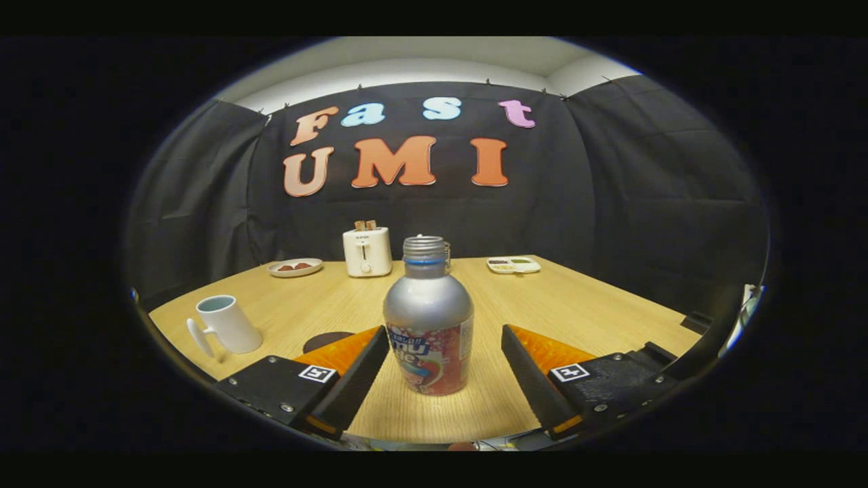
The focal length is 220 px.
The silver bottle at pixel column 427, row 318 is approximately 6.8 centimetres in width.
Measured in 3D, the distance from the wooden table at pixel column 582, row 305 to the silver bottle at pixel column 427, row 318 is 35.9 centimetres.
